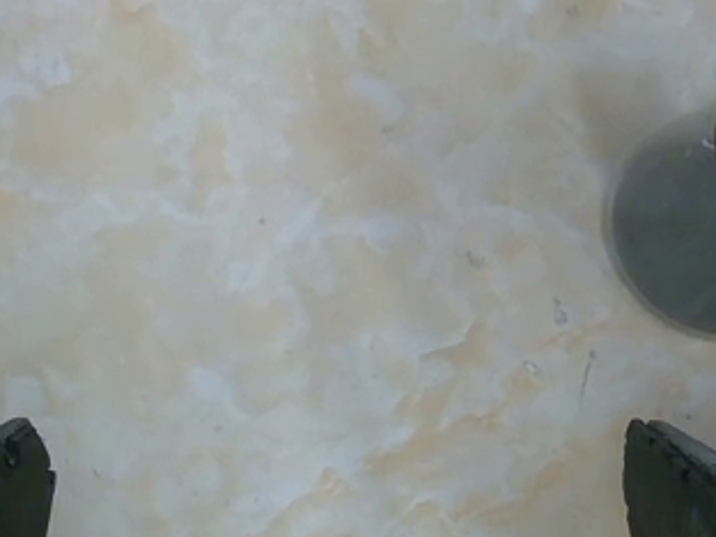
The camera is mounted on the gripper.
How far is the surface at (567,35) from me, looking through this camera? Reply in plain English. It's about 426mm away.
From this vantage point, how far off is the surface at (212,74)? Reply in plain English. Close to 397mm.
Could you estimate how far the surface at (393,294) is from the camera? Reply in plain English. Close to 377mm.
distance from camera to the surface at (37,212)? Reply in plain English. 369mm or so.
